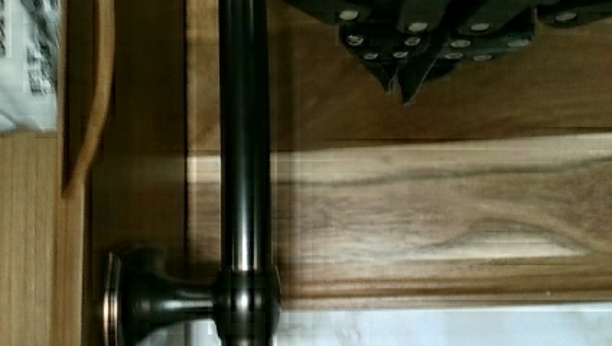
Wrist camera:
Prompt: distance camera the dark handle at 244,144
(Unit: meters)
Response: It's roughly 0.192m from the lens.

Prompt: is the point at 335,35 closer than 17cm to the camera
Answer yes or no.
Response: No.

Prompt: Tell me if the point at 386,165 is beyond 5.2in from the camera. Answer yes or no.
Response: Yes.

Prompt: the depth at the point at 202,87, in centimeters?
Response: 26.8cm, roughly.

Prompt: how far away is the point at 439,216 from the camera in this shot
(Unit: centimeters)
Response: It's roughly 24.6cm from the lens.

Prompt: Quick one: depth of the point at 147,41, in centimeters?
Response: That's 22.1cm.

